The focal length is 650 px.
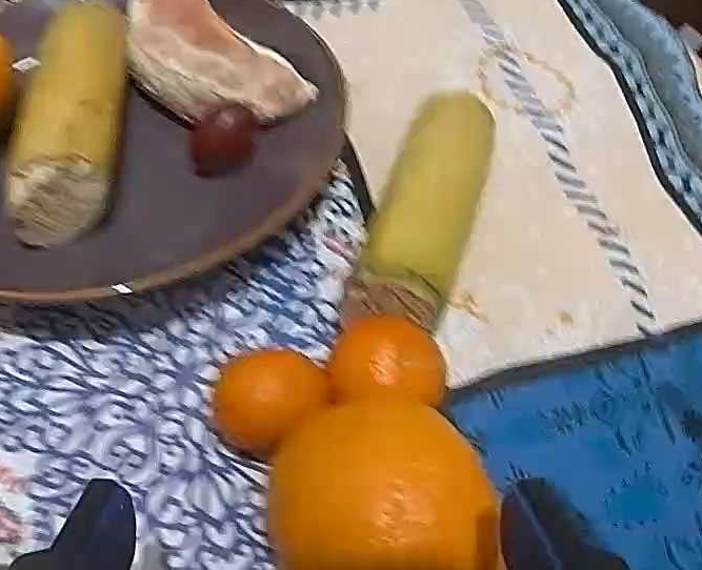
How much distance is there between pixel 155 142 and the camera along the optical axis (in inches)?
9.20

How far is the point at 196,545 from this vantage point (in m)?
0.165

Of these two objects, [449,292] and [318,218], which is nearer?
[449,292]

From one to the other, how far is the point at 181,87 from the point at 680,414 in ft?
0.744

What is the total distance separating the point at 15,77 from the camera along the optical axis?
21.5cm

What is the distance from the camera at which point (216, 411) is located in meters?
0.175

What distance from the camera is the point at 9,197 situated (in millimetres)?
179

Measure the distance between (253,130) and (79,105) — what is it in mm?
63

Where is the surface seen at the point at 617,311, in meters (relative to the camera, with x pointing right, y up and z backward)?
(0.106, -0.010, -0.242)

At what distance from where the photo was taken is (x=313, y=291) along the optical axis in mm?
217

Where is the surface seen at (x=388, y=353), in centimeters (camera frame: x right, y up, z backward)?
(1.1, -1.9, -18.3)

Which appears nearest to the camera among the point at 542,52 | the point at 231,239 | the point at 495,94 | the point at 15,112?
the point at 231,239

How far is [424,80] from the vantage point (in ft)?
0.946

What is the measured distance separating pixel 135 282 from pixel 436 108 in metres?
0.136

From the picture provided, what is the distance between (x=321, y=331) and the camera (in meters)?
0.211

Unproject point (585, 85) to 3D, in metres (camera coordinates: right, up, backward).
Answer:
(0.123, 0.105, -0.312)

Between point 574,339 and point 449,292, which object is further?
point 574,339

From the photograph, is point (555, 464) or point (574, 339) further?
point (574, 339)

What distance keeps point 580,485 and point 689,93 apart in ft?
0.883

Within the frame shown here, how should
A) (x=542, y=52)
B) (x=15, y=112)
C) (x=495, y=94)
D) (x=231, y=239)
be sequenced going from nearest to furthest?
1. (x=231, y=239)
2. (x=15, y=112)
3. (x=495, y=94)
4. (x=542, y=52)

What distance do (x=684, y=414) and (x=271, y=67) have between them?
0.693ft

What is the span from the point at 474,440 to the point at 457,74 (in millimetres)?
179

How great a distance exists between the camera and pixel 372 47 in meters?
0.296
